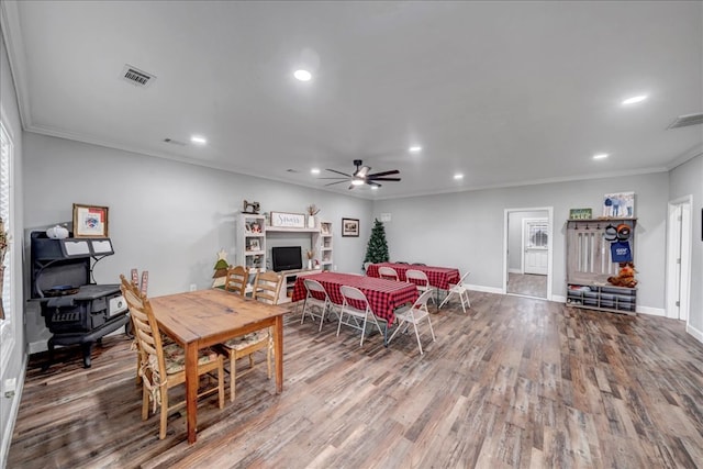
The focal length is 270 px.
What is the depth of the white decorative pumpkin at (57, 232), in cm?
309.2
